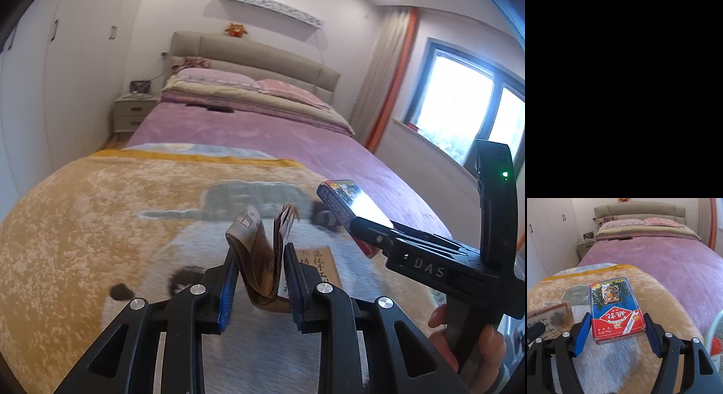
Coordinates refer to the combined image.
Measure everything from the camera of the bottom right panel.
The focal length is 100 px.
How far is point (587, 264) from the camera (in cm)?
78.8
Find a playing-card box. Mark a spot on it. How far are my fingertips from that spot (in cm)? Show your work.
Where the fingertips would meet: pixel (618, 318), depth ≈ 12.9 cm
Playing-card box: pixel (615, 308), depth ≈ 11.8 cm
Forward = object depth - fingertip depth = 11.8 - 12.9 = -1.1 cm
Right of the fingertips ≈ -0.4 cm
Down from the fingertips ≈ -1.5 cm
Total distance = sqrt(forward^2 + right^2 + down^2) = sqrt((-1.1)^2 + (-0.4)^2 + (-1.5)^2) = 1.9 cm
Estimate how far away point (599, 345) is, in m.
0.14
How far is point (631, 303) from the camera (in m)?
0.12
